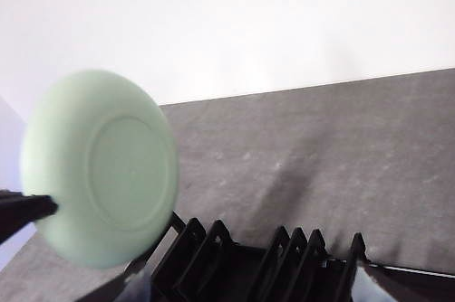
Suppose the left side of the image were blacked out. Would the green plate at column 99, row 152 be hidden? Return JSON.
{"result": "yes"}
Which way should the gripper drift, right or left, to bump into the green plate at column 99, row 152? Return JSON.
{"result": "left"}
